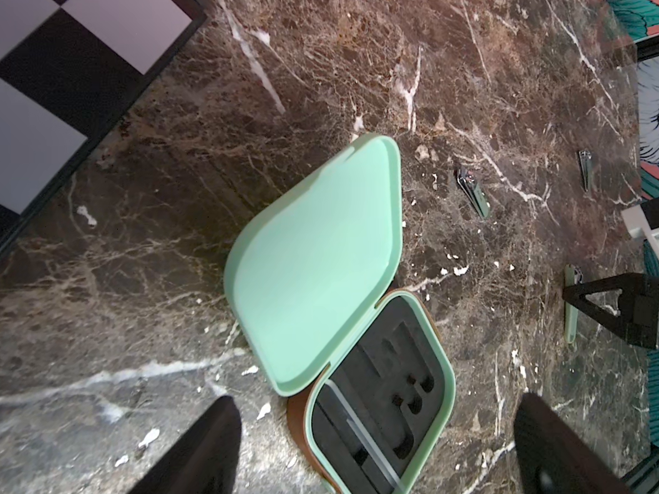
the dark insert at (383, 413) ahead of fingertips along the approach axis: 3.7 inches
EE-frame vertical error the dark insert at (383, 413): down by 5.3 inches
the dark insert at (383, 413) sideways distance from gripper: right by 0.2 inches
